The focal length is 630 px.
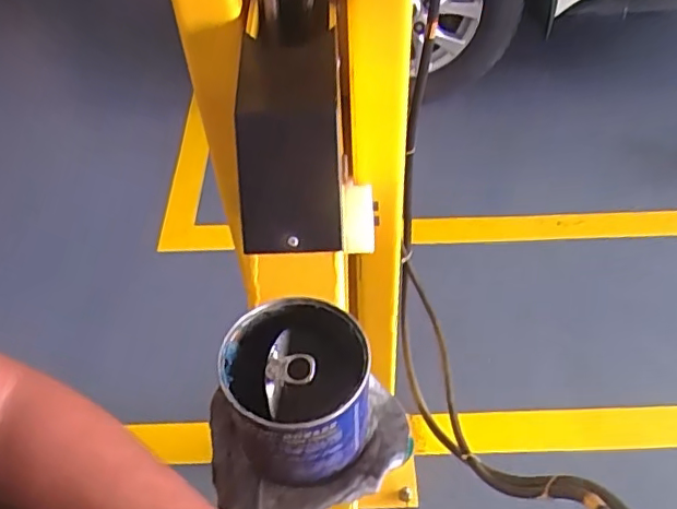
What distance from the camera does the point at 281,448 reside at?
1.332ft

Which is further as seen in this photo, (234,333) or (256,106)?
(256,106)

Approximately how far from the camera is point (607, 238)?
1914 mm

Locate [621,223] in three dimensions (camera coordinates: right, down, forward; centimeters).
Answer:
(87.5, -9.6, 193.0)

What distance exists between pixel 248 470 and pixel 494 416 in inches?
47.24

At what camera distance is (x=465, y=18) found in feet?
6.989

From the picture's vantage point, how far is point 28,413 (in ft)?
1.169

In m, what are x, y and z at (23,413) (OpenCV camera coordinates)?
(-0.179, 0.090, 0.356)

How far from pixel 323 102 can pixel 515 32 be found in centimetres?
171.9

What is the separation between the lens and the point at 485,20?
2.088m

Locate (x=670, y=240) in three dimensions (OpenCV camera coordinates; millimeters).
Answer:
(1015, -42, 1908)

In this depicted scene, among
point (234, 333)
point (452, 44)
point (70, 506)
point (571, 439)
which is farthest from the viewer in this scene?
point (452, 44)

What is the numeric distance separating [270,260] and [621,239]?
5.393ft

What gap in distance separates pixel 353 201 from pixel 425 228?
1223mm

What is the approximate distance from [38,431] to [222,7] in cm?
40.1

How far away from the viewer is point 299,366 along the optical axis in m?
0.416

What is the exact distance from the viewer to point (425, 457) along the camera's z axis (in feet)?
4.795

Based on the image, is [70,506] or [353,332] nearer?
[70,506]

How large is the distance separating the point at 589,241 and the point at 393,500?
101.4 cm

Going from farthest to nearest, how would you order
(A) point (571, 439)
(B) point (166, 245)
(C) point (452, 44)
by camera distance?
(C) point (452, 44) → (B) point (166, 245) → (A) point (571, 439)

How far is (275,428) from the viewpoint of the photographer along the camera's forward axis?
38.9cm

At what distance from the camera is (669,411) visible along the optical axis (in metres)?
1.521

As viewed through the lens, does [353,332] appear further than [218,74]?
No
